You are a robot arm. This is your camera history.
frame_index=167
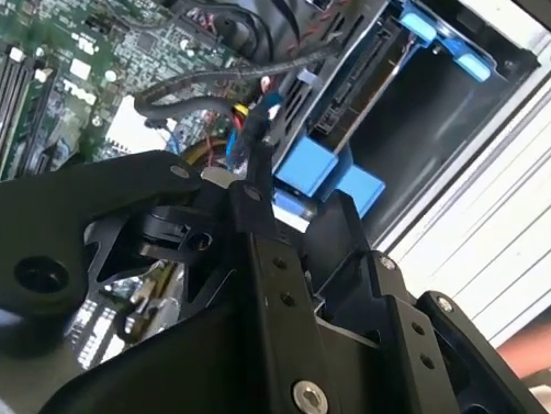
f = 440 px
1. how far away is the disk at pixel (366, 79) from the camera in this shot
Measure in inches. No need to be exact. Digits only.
8
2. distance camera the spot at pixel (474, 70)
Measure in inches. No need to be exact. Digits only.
7
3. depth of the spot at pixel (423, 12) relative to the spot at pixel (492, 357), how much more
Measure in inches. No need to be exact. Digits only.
3
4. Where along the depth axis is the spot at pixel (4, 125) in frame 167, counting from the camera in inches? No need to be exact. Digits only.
14
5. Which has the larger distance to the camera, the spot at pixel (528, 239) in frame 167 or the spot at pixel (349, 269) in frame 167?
spot at pixel (528, 239) in frame 167
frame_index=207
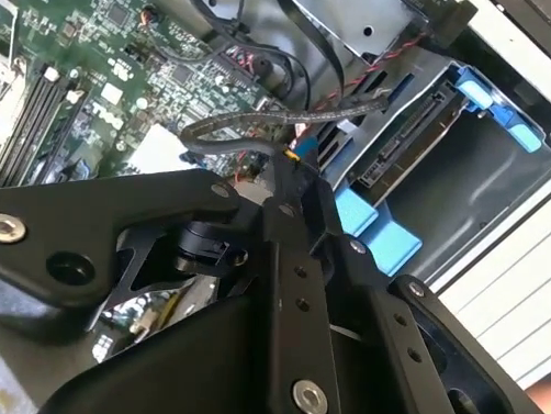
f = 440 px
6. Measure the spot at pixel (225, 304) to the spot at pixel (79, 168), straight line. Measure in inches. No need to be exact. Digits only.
13
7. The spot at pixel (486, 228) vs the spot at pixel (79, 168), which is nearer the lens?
spot at pixel (486, 228)
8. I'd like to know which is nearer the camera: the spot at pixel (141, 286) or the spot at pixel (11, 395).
spot at pixel (11, 395)
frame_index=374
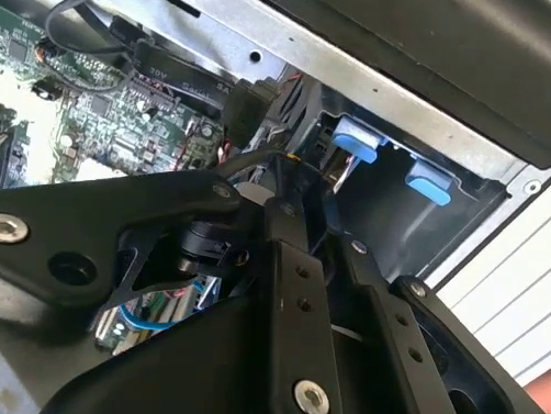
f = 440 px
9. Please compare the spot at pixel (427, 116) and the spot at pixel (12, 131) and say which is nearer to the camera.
spot at pixel (427, 116)
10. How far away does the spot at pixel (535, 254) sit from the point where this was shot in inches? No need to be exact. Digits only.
14
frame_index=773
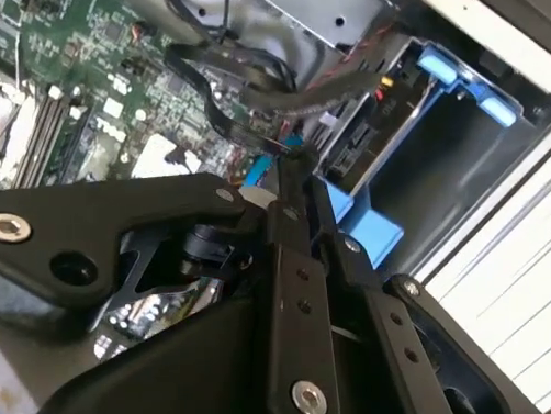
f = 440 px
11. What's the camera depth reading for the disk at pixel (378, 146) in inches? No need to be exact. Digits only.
8
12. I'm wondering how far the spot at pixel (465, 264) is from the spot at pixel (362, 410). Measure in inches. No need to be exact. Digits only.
13
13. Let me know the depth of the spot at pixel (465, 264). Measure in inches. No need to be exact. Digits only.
15
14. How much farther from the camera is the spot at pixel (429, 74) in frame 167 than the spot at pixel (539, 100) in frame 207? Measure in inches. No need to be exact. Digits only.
4
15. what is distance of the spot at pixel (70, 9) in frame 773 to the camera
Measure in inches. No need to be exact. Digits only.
13
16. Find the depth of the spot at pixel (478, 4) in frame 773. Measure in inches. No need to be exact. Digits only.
6
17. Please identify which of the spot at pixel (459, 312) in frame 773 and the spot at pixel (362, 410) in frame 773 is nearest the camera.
spot at pixel (362, 410) in frame 773
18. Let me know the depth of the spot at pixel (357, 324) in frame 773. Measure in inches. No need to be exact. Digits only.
4
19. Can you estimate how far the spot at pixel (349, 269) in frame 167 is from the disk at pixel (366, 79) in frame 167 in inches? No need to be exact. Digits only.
4
